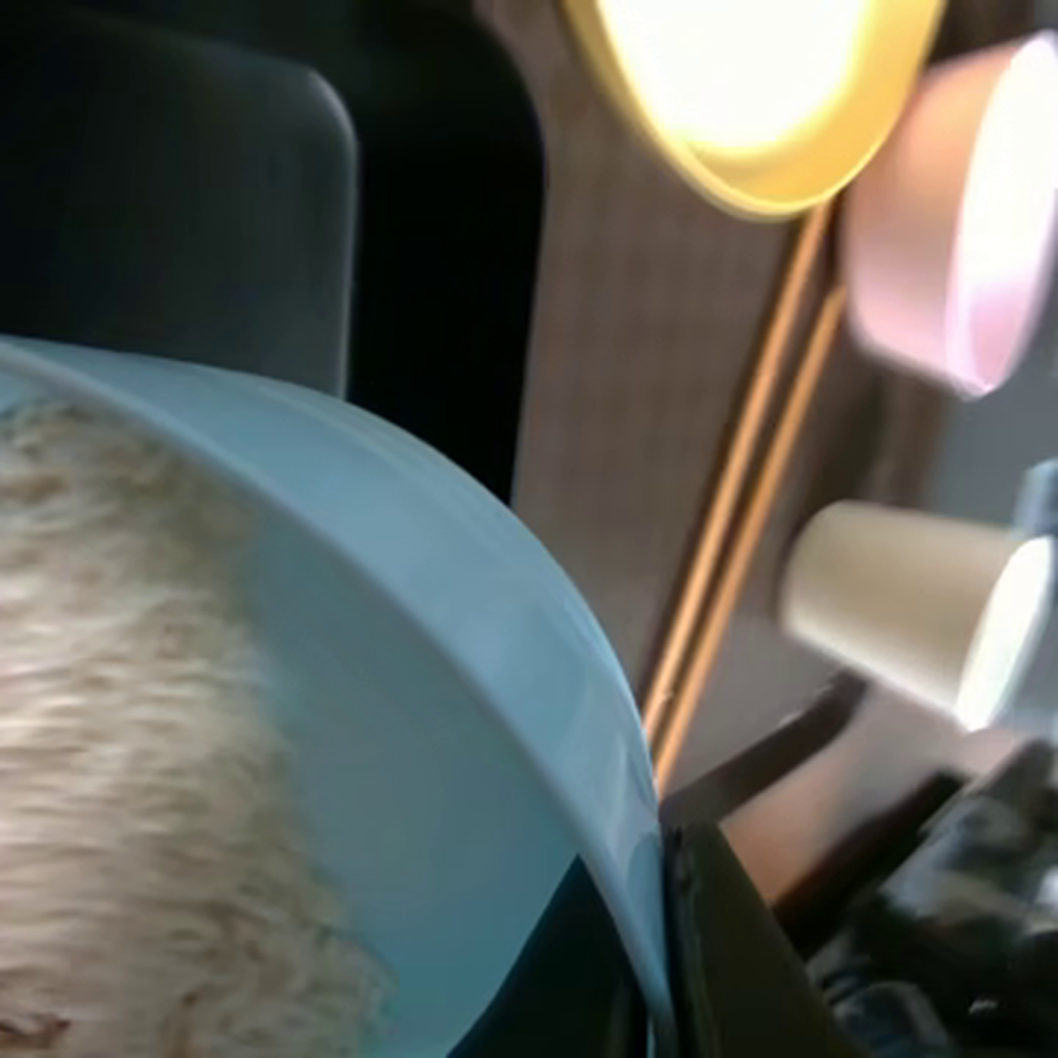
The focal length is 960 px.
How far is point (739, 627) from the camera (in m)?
0.36
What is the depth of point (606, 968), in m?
0.07
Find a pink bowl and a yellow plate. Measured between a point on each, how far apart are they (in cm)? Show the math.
Pink bowl: pixel (959, 195), depth ≈ 29.0 cm
Yellow plate: pixel (762, 86), depth ≈ 27.6 cm
Difference across the image ≈ 6.7 cm
Depth difference = 29.0 - 27.6 = 1.4 cm
Distance = sqrt(difference across the image^2 + depth difference^2) = sqrt(6.7^2 + 1.4^2) = 6.8 cm
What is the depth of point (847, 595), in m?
0.37
